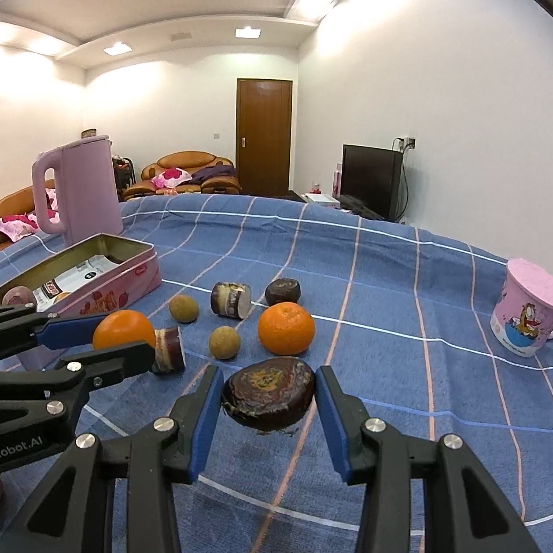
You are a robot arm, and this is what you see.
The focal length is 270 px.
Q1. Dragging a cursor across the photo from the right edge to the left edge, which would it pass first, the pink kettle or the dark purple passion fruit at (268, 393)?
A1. The dark purple passion fruit

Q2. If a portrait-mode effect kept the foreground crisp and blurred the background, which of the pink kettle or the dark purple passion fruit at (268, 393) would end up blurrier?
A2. The pink kettle

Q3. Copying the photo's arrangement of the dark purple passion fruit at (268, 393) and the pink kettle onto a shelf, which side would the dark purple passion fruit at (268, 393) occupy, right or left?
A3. Right

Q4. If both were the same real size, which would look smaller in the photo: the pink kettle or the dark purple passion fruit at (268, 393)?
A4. The pink kettle

